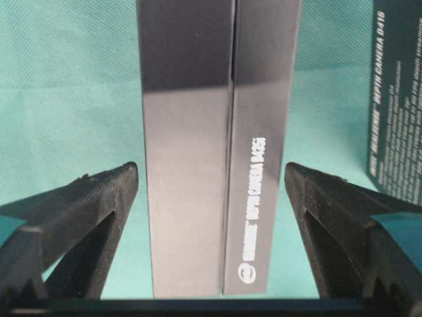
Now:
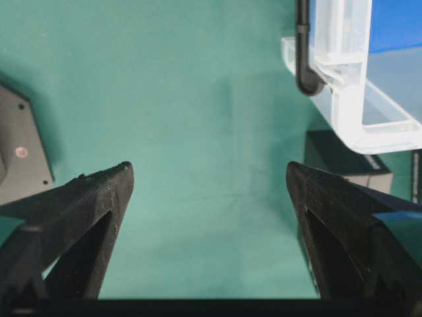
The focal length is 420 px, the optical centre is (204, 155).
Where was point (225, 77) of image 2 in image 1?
out of view
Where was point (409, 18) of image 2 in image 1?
out of view
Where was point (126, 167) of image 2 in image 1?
on the gripper
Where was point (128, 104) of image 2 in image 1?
out of view
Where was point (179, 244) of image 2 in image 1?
out of view
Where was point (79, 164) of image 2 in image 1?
out of view
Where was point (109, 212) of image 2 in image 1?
on the gripper
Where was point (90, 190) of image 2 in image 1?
on the gripper
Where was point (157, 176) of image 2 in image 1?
out of view
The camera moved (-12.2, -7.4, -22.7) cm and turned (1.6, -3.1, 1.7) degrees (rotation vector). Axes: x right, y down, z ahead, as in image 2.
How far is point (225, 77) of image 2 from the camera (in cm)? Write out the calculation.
Same point in image 1: out of view, so can't triangulate
Estimated depth ≈ 39.4 cm
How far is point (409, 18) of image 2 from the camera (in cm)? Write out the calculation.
Same point in image 1: out of view, so can't triangulate
Estimated depth ≈ 37.0 cm
